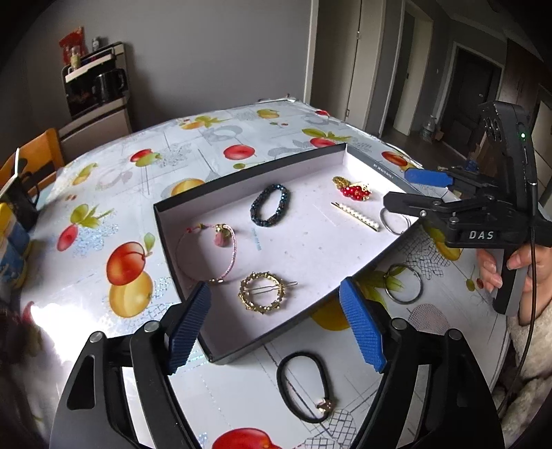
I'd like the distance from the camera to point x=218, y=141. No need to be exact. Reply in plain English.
The estimated depth of point x=218, y=141 from the camera is 0.38 meters.
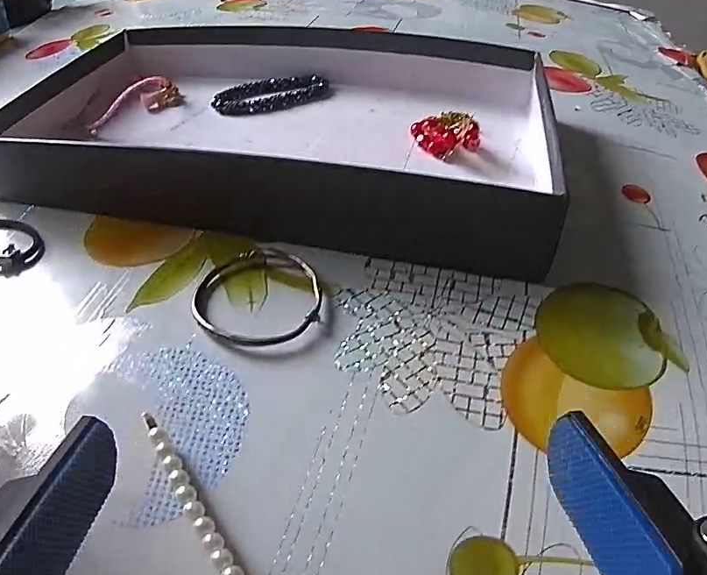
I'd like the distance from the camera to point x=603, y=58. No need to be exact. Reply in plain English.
The estimated depth of point x=603, y=58 from the camera is 0.42 meters.
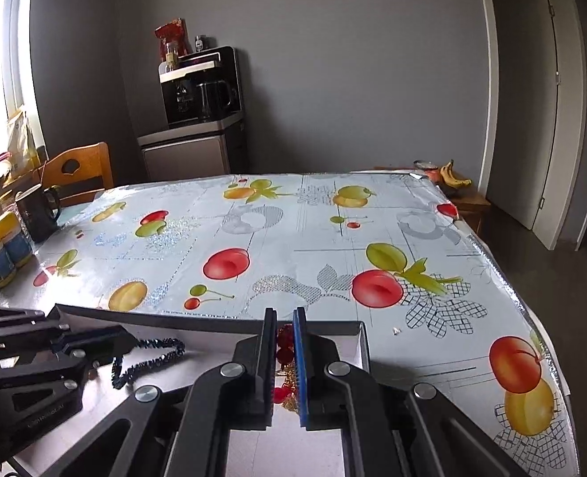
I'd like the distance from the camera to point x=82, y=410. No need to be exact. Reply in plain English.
The estimated depth of point x=82, y=410 from the camera is 0.14 meters.
